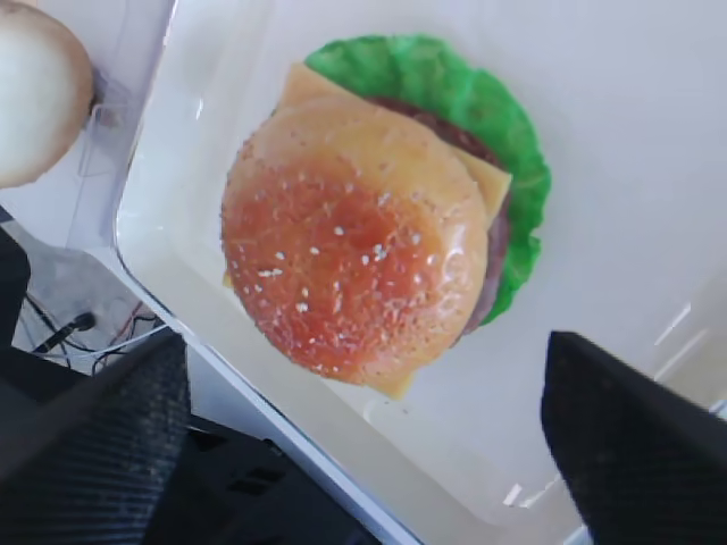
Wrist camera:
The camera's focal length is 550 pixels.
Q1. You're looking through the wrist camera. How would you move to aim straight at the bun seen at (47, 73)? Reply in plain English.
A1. Getting the TCP in line with the bun seen at (47, 73) takes 153 mm to the left and 50 mm up.

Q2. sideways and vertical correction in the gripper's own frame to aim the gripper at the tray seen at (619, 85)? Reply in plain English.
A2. To center the tray seen at (619, 85) on the tool axis, the gripper moves 85 mm to the right and 52 mm up.

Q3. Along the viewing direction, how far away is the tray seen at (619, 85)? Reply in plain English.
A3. The camera is separated from the tray seen at (619, 85) by 185 mm.

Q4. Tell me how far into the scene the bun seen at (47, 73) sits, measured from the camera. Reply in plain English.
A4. The image puts the bun seen at (47, 73) at a depth of 271 mm.

